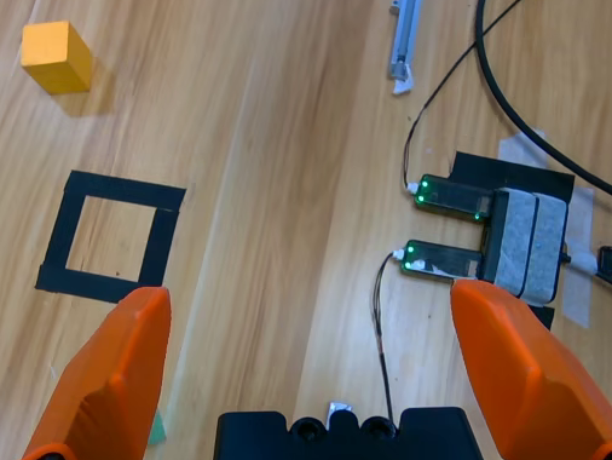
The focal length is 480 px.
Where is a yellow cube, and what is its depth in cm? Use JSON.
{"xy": [56, 55], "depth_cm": 37.5}
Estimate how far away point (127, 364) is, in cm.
10.2
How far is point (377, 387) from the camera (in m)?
0.335
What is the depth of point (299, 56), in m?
0.399
